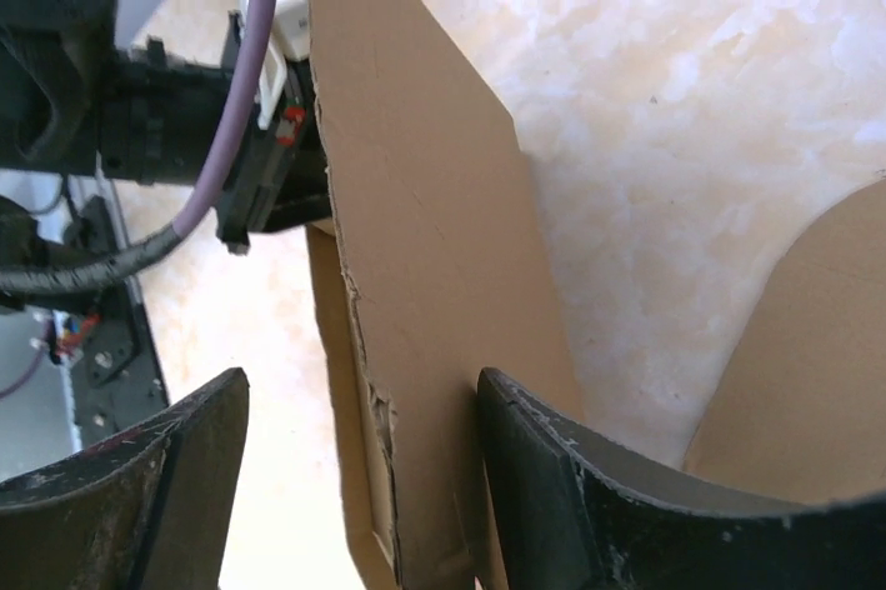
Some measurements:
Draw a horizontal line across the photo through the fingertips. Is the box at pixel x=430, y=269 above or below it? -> The box at pixel x=430, y=269 appears above the fingertips in the photo.
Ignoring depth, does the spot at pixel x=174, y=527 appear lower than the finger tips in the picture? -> Yes.
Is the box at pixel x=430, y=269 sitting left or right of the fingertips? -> Should be right.
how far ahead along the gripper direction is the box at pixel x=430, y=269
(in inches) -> Roughly 0.9 in.
